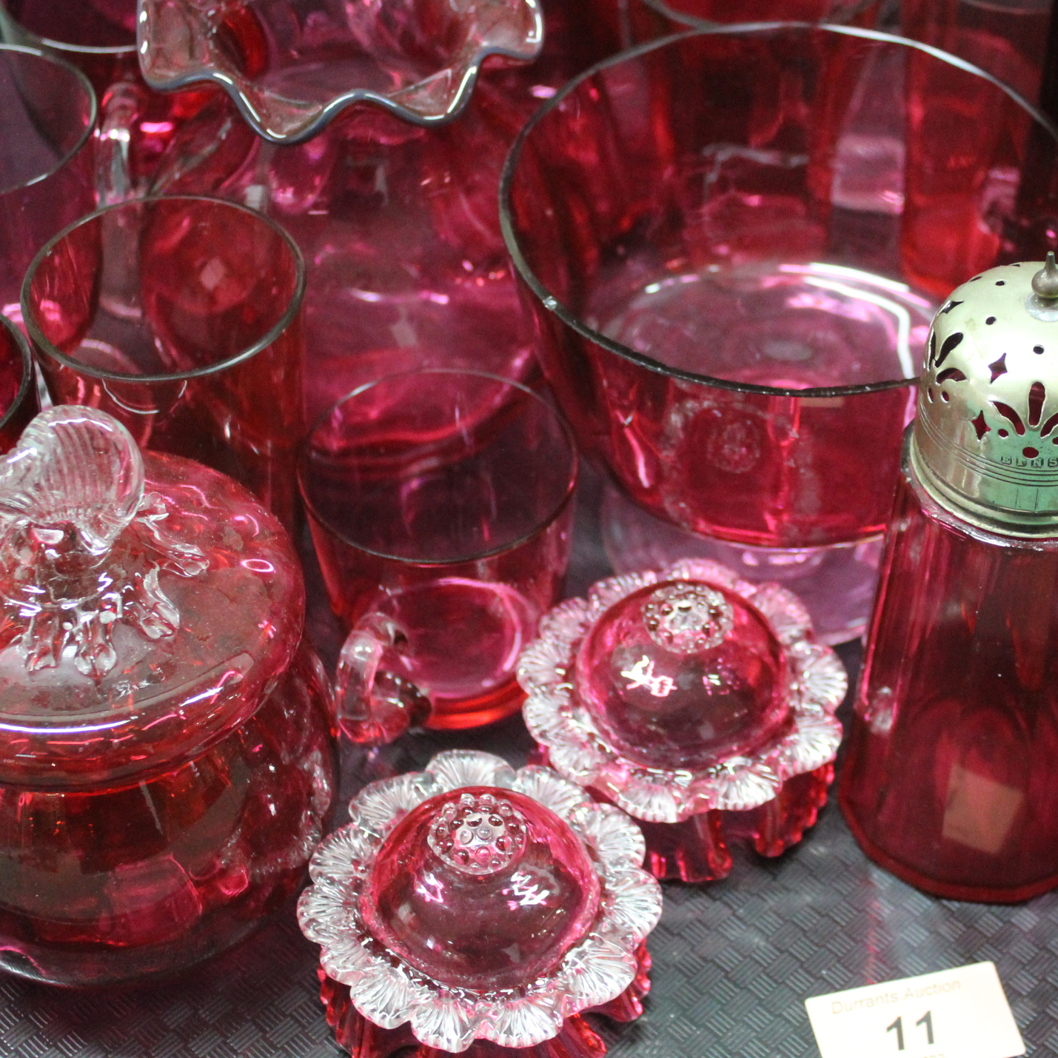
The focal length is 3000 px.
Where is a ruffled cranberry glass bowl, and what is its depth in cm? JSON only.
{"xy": [482, 926], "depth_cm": 74.0}
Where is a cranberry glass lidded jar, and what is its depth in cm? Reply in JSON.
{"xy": [96, 705], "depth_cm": 70.5}
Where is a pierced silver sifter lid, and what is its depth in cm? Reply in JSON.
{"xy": [1035, 400], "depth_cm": 68.8}
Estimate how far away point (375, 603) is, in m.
0.837
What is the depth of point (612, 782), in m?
0.785
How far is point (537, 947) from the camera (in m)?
0.744
